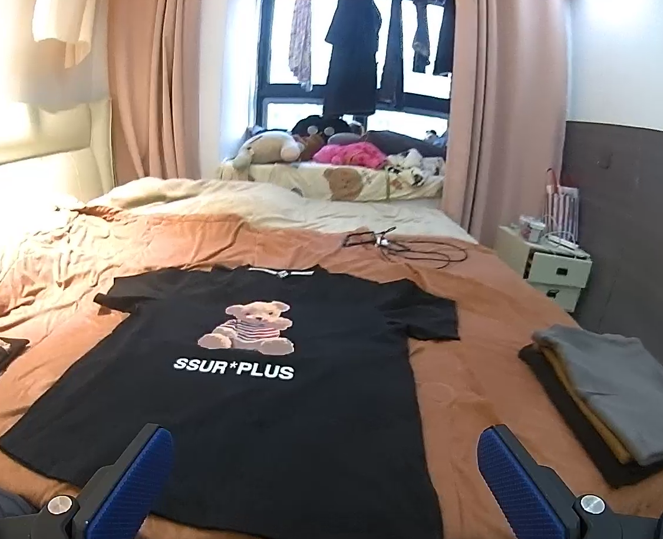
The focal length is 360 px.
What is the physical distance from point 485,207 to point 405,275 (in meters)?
1.192

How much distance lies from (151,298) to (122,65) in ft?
6.009

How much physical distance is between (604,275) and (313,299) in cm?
151.5

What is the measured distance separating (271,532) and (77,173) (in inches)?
68.81

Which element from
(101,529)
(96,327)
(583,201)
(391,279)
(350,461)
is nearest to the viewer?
(101,529)

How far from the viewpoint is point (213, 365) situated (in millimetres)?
375

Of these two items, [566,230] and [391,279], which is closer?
[391,279]

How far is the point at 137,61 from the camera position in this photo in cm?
163.8

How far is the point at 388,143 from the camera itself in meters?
1.828

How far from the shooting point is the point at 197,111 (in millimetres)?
1730

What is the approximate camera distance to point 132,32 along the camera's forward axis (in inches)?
61.87

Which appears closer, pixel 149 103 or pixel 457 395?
pixel 457 395

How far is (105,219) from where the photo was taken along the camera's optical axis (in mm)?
1018

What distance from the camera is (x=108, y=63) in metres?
1.586

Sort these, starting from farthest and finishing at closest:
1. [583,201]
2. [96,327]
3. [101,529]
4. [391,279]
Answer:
[583,201] → [391,279] → [96,327] → [101,529]

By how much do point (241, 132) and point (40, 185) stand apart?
1117 millimetres

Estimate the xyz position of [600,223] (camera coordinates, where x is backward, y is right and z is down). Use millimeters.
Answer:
(-1421, 1245, -263)

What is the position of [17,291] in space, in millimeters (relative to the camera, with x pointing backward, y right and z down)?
(-610, -684, 16)

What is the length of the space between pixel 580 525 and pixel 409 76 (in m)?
2.387

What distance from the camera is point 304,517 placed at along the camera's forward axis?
0.660 feet

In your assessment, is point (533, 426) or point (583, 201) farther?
point (583, 201)

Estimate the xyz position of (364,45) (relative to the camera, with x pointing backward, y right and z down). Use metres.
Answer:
(-1.780, 0.178, -1.232)

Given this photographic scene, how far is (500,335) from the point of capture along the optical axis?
45.5 centimetres
